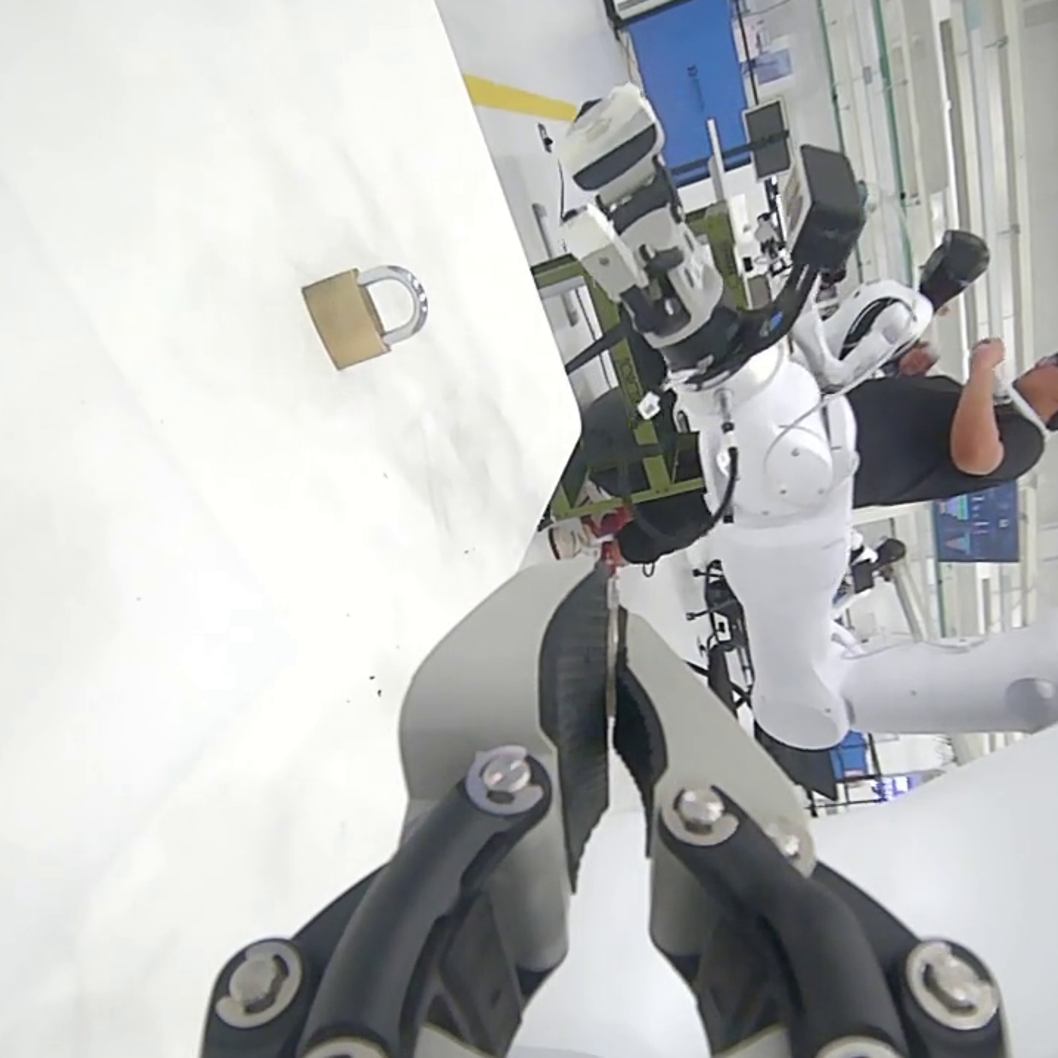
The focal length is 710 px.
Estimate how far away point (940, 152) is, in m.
4.956
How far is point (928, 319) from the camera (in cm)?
239.4
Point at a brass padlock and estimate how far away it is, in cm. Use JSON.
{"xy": [344, 312], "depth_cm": 36.9}
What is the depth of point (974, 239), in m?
2.319
